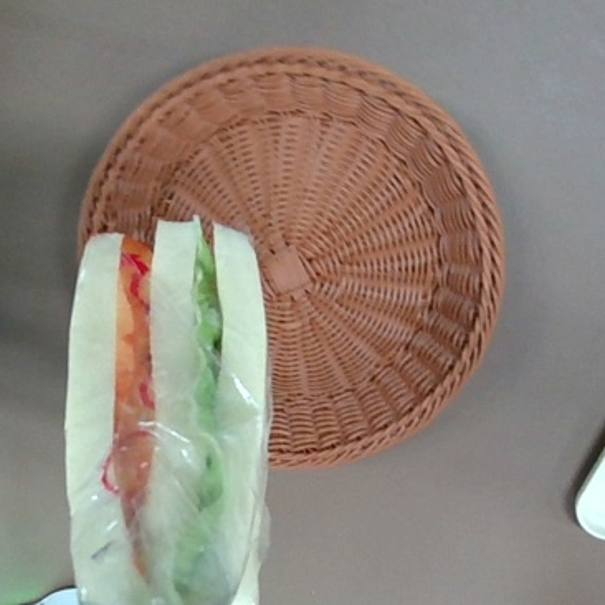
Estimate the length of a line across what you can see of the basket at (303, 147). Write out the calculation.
True size ≈ 28.2 cm
Opposite edges: (177, 78), (451, 395)
Size in pixels = √((451 − 177)² + (395 − 78)²) = 419 px
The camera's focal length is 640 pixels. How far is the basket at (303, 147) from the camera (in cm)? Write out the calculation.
Depth = focal length × true size / size in pixels = 640 × 28.2 / 419 = 43.1 cm
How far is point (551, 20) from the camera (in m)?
0.401
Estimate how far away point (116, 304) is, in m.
0.130
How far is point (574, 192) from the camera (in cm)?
43.9
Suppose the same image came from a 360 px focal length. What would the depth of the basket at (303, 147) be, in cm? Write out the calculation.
Depth = focal length × true size / size in pixels = 360 × 28.2 / 419 = 24.2 cm
